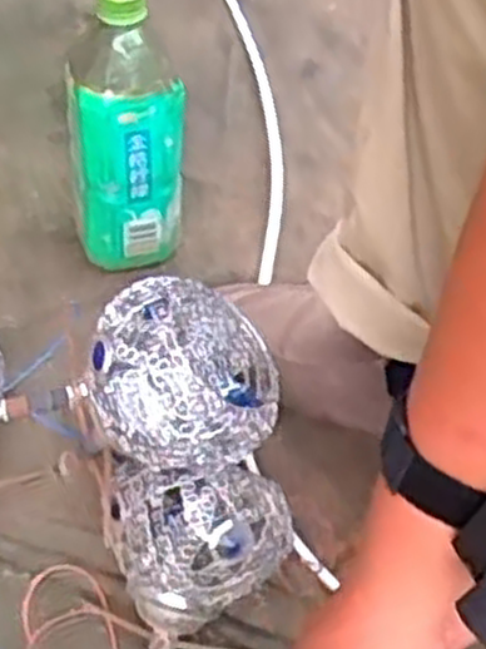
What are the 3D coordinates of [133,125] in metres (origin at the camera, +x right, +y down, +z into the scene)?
(-0.073, -0.133, 0.651)

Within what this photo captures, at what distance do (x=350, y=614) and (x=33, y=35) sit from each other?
2.205 feet

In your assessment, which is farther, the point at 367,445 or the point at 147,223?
the point at 147,223

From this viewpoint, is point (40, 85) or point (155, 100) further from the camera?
point (40, 85)

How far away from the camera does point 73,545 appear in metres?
0.626

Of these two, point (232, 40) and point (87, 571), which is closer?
point (87, 571)

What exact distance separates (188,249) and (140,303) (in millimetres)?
266

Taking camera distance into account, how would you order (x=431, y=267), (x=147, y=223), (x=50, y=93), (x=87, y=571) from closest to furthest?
1. (x=431, y=267)
2. (x=87, y=571)
3. (x=147, y=223)
4. (x=50, y=93)

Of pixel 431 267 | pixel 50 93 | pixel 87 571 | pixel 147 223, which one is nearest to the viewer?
pixel 431 267

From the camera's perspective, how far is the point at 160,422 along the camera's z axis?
1.592 feet

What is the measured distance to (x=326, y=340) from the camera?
2.256 feet

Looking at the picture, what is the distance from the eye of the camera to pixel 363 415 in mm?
647

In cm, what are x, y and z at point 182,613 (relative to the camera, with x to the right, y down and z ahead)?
(-3.4, 15.6, 55.8)

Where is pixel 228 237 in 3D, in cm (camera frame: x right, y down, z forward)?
(-1.1, -6.9, 78.0)

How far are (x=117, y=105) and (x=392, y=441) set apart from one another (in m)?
0.335

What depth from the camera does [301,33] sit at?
945 mm

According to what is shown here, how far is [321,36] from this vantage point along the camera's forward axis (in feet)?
3.106

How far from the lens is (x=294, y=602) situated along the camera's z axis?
0.623 metres

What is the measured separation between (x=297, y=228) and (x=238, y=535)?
30.8cm

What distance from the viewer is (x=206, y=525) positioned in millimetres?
533

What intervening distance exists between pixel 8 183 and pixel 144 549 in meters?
0.372

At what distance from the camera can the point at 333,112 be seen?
0.917 m

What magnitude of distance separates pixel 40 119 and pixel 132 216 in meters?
0.202
